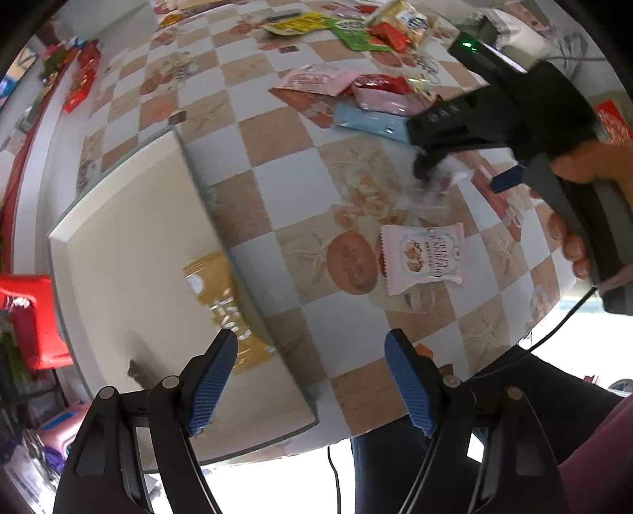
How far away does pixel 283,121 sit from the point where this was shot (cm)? 20.8 cm
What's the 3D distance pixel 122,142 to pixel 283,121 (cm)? 21.1 cm
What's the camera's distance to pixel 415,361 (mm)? 82 mm
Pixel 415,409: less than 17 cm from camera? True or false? True
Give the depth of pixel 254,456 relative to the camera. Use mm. 171 mm
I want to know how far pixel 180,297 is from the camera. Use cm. 18.3 cm
